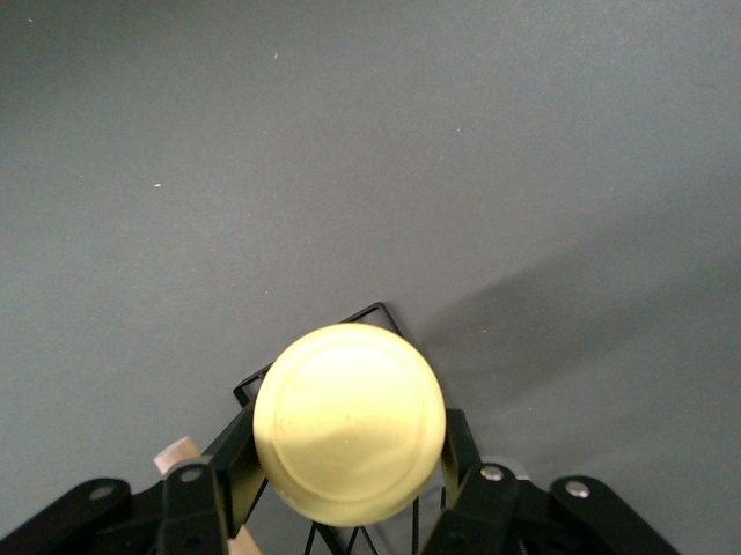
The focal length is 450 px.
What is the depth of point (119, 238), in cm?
34.0
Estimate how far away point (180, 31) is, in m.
0.315
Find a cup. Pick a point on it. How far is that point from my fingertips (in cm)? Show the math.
Where the fingertips would meet: pixel (344, 442), depth ≈ 16.4 cm
Cup: pixel (349, 421), depth ≈ 14.0 cm
Ahead = object depth − fingertip depth = 14.0 − 16.4 = -2.4 cm
Right of the fingertips ≈ 0.3 cm
Down from the fingertips ≈ -1.5 cm
Distance = √(ahead² + right² + down²) = √((-2.4)² + 0.3² + (-1.5)²) = 2.8 cm
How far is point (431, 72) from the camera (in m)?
0.302
